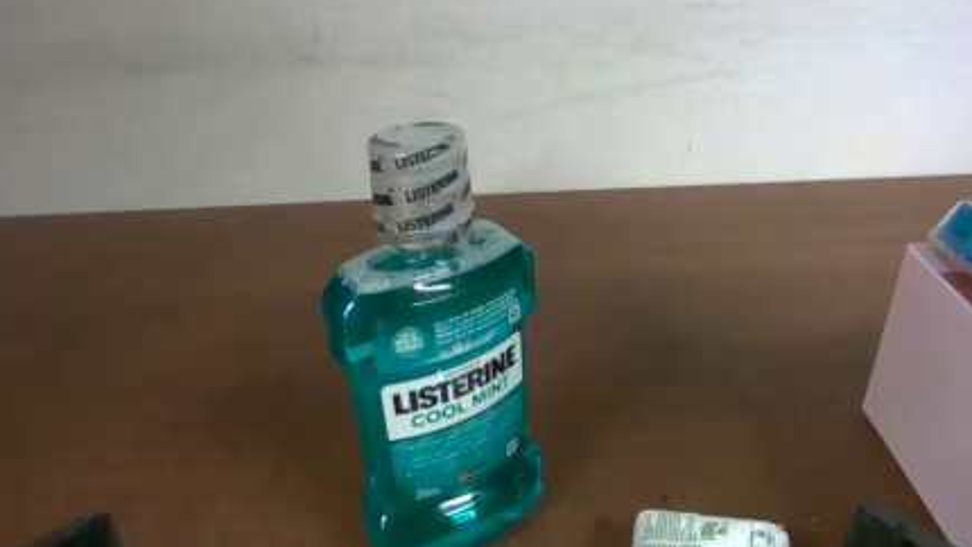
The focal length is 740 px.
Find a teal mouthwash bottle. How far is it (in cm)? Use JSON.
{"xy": [428, 301], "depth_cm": 23.8}
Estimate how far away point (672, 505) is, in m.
0.320
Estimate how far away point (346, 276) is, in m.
0.240
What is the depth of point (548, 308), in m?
0.465
